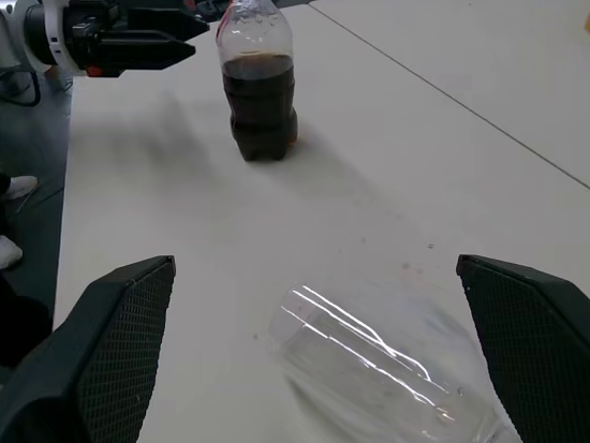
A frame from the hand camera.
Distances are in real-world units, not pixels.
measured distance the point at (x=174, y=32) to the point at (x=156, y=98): 118 millimetres
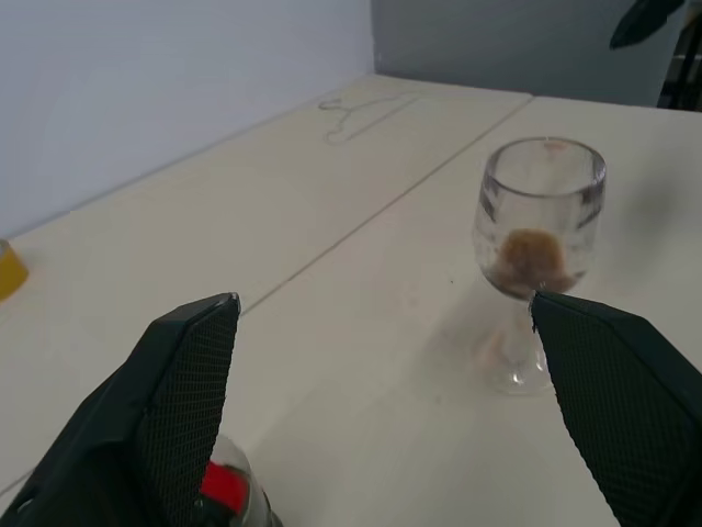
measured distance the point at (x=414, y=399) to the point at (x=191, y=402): 284 millimetres
